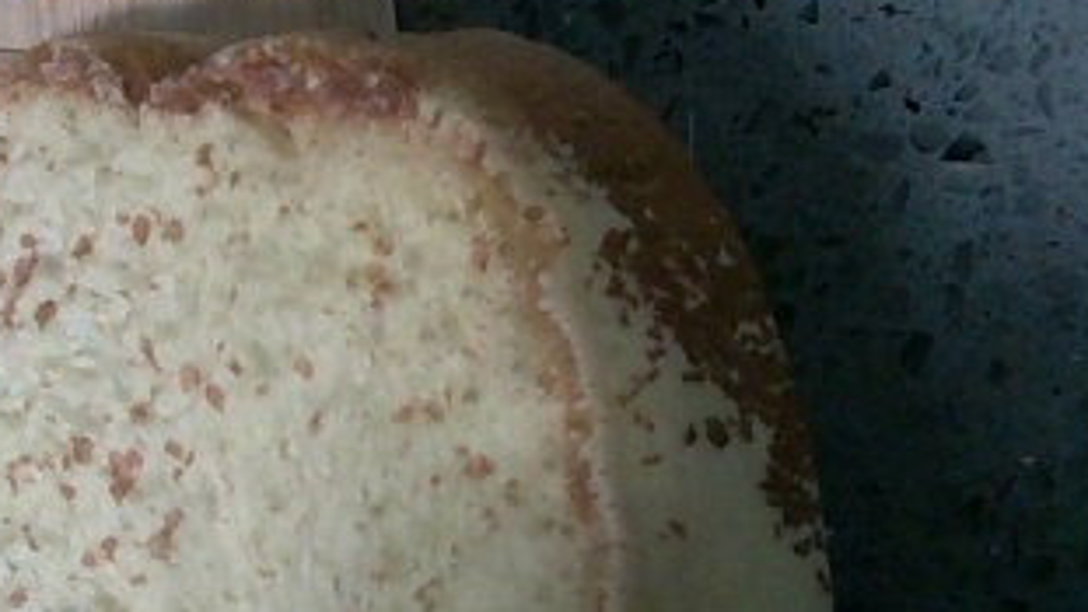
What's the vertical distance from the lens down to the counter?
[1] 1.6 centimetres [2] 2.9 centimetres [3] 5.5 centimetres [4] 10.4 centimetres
4
